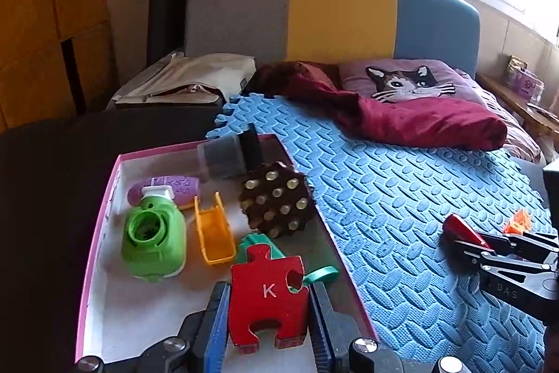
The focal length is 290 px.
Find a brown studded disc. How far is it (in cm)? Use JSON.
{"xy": [276, 199], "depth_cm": 23.5}
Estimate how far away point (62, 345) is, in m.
0.178
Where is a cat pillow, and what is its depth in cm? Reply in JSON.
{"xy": [406, 83], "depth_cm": 70.3}
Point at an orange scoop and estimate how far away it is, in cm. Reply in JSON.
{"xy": [215, 235], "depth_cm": 22.7}
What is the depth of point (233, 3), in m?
0.814
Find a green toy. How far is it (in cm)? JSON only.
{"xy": [153, 238], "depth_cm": 19.4}
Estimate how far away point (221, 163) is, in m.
0.282
